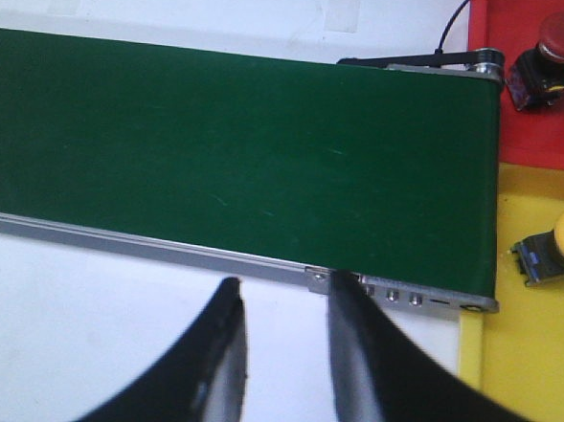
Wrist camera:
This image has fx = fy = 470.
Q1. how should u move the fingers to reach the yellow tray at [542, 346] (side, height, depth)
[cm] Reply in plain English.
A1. 17.2 centimetres to the right, 14.7 centimetres down and 16.6 centimetres forward, relative to the hand.

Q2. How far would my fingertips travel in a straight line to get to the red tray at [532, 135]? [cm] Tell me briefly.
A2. roughly 33.9 centimetres

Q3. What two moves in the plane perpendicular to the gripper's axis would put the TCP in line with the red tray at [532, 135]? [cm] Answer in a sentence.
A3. To line the gripper up with the red tray at [532, 135] in its own frame, it should move 19.7 centimetres to the right and 2.9 centimetres down.

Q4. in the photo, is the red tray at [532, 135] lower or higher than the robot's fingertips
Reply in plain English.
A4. The red tray at [532, 135] is higher in the photo.

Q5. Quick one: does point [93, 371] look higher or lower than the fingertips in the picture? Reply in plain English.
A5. In the picture, point [93, 371] appears lower than the fingertips.

